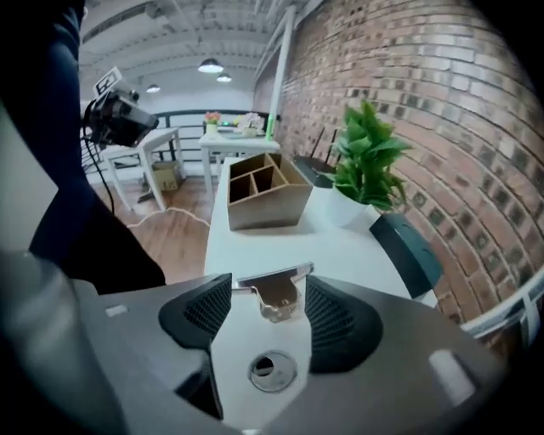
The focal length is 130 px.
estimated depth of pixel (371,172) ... 8.5 inches.
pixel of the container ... (268,198)
